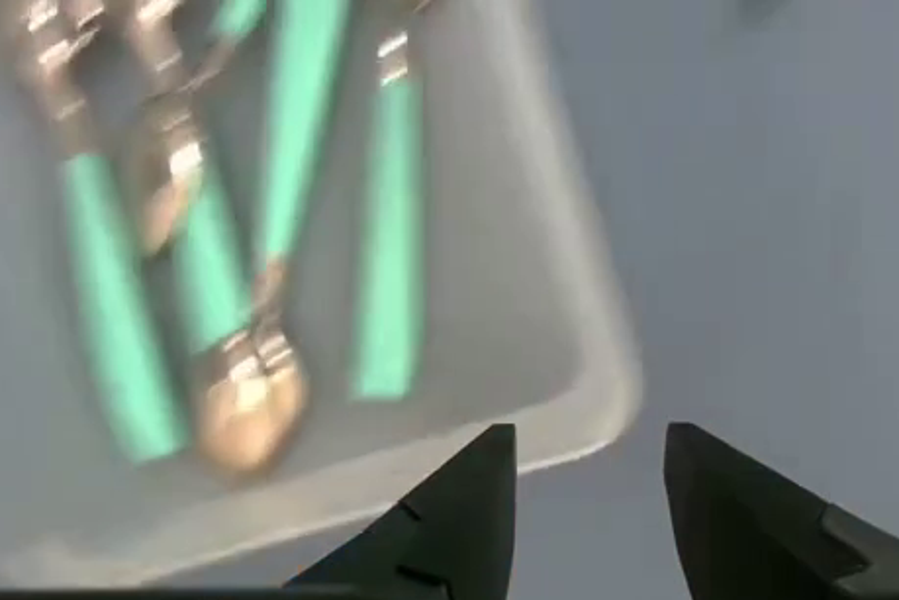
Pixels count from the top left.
Is the width of the teal handle @ (124,350) above 2 inches? Answer: No
Report the longest visible dimension of the teal handle @ (124,350). No need to be exact. Don't use digits. Answer: Four inches
How far back from the lens is the teal handle @ (124,350)? No need to be exact. Don't use digits. Answer: Nine inches
